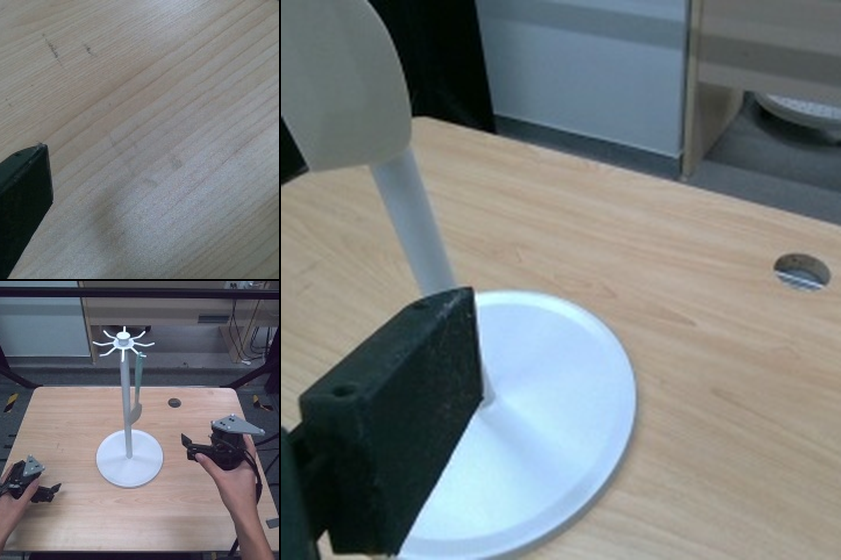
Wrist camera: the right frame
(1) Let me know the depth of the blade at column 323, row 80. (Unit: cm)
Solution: approximately 19.9 cm
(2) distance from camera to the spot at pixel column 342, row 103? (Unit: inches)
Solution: approximately 8.1 in
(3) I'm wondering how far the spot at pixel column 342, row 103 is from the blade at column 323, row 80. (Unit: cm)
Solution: approximately 1.0 cm
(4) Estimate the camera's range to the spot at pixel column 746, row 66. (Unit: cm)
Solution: approximately 132.2 cm
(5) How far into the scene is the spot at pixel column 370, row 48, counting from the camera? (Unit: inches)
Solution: approximately 7.9 in
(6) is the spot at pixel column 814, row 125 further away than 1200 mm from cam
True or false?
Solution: true
